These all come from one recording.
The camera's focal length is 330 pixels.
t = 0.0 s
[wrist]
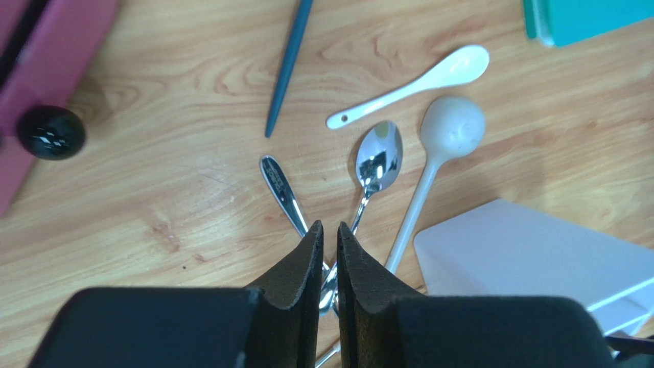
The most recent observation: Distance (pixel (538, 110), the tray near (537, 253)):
5 inches
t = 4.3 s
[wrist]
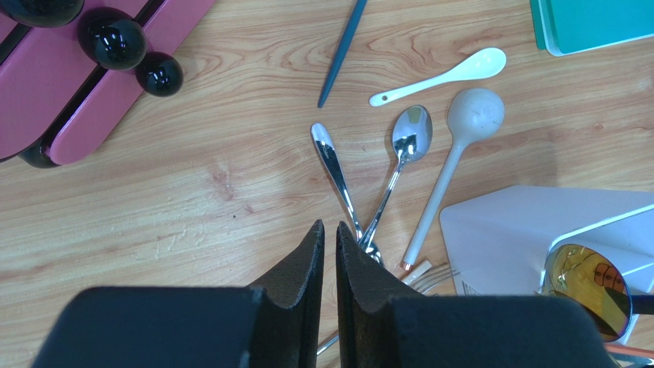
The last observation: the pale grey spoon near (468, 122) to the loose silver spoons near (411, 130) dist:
2 inches
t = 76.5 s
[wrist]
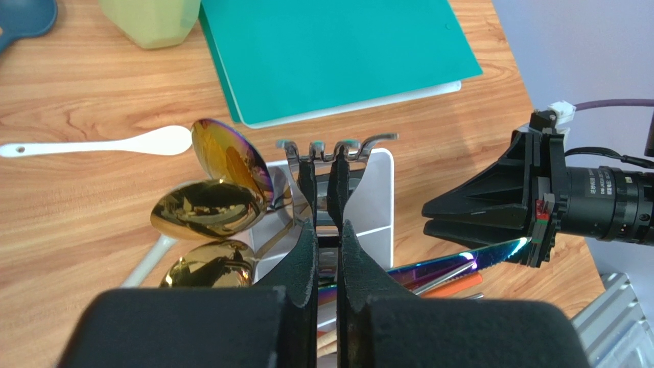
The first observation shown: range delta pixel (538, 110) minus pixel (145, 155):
2 inches
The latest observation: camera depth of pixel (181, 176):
11 inches
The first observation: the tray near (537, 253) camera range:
8 inches
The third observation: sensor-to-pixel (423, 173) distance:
16 inches
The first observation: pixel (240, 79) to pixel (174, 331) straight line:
9 inches
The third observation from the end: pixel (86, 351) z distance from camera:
1 inch
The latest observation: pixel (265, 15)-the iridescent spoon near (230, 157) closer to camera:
the iridescent spoon near (230, 157)
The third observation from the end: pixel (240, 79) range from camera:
9 inches
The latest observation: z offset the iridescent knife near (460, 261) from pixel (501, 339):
7 inches
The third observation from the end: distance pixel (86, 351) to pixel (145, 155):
9 inches
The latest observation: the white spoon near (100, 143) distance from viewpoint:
10 inches
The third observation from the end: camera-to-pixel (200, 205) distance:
10 inches
